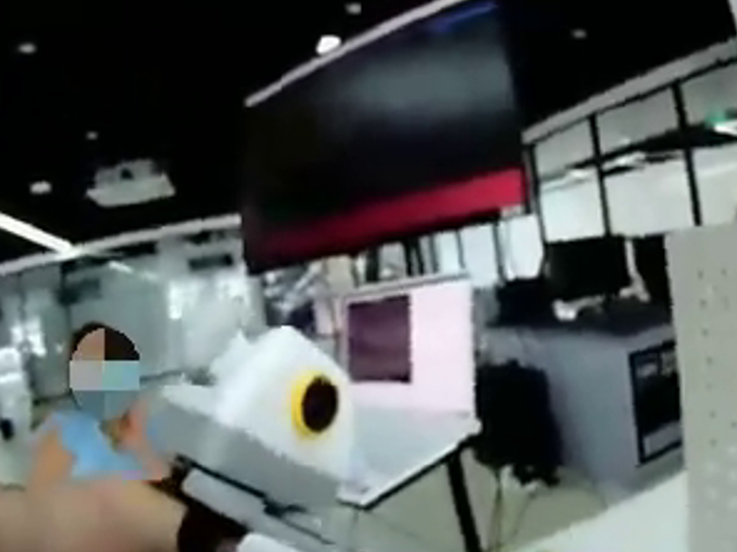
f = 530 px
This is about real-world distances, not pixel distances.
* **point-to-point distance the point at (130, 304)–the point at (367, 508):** 5.2 m
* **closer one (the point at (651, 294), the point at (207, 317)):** the point at (207, 317)
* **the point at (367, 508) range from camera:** 0.6 m
